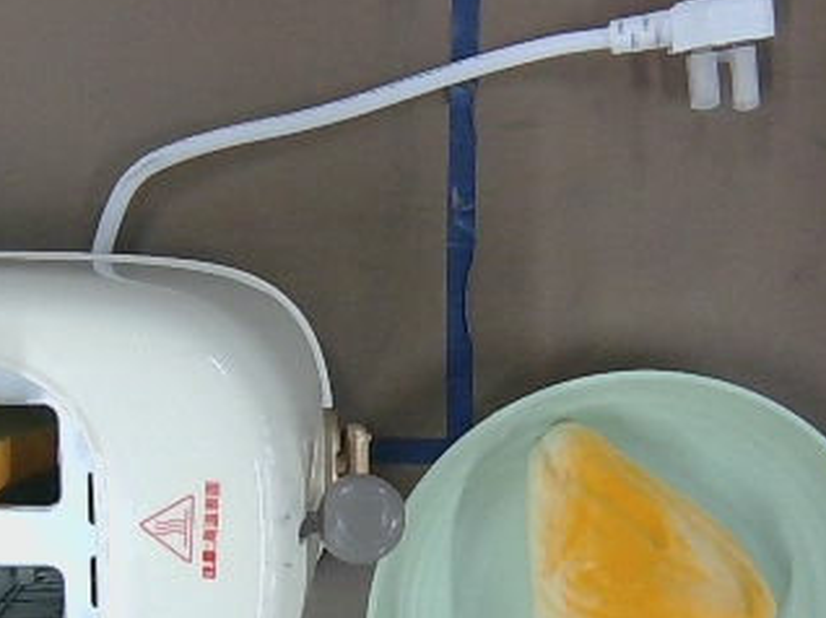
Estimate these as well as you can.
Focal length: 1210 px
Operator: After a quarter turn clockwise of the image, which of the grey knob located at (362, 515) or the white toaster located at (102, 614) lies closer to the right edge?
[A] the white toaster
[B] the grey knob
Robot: [B] the grey knob
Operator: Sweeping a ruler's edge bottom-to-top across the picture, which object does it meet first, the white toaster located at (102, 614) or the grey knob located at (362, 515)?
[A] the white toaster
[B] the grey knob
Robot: [A] the white toaster
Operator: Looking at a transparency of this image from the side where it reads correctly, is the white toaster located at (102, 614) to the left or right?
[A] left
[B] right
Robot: [A] left
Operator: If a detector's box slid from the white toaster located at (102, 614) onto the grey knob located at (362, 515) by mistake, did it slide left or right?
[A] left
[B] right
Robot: [B] right
